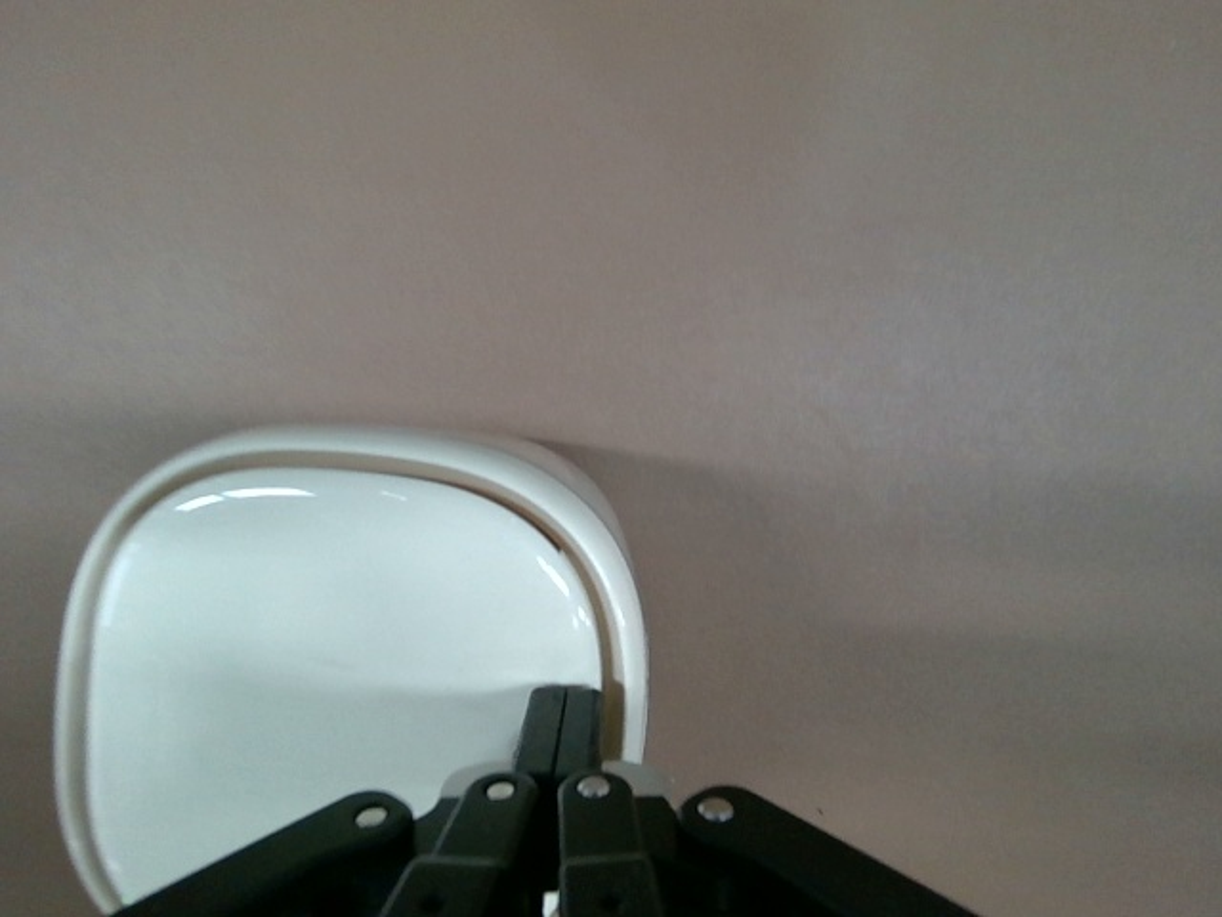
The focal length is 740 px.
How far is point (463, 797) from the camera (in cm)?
10.6
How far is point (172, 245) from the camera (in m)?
0.280
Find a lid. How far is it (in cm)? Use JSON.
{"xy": [316, 616], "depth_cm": 17.2}
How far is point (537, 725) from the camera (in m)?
0.132
